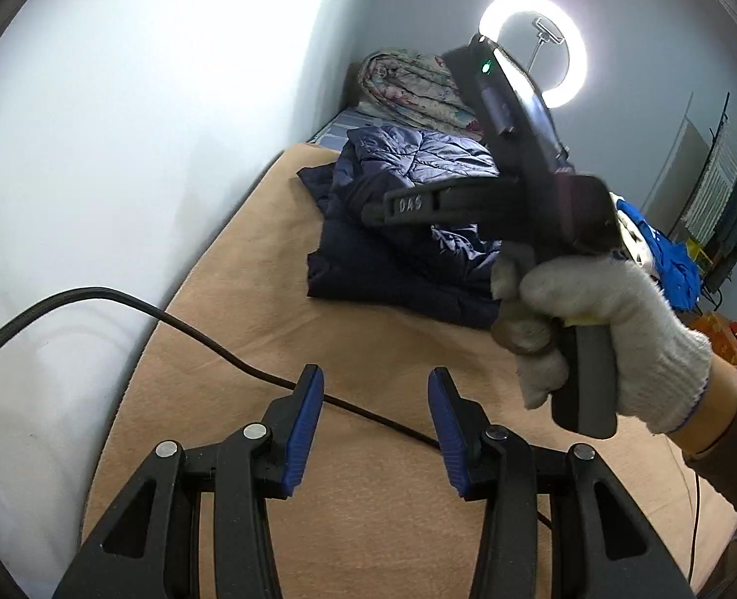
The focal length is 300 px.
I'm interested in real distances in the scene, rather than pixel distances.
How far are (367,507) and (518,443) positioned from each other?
11.4cm

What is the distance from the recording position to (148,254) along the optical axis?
217 millimetres

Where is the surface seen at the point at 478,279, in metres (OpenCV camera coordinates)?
(0.093, -0.017, 0.245)

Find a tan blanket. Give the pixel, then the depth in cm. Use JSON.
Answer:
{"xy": [373, 528], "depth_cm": 13.1}

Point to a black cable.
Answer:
(175,326)

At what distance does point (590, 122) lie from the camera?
1210 millimetres

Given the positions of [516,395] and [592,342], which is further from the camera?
[516,395]

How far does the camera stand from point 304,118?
58.3 cm

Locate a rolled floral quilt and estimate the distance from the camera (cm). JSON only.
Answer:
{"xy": [412, 92], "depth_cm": 91.1}

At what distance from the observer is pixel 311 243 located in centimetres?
29.2

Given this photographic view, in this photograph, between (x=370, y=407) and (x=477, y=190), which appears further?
(x=370, y=407)

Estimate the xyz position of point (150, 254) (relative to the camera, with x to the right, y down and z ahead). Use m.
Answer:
(-0.196, -0.040, 0.220)

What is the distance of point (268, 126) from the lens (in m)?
0.41

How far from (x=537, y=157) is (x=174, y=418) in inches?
9.51

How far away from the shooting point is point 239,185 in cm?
38.6

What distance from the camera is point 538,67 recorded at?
1040 millimetres

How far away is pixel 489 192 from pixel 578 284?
6.4 centimetres

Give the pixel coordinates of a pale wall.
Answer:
(126, 158)

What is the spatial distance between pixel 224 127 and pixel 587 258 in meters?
0.37

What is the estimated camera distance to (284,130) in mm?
495

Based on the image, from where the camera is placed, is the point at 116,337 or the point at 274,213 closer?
the point at 116,337

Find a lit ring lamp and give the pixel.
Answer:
[533, 50]

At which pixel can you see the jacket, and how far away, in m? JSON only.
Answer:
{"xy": [405, 261], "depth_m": 0.251}
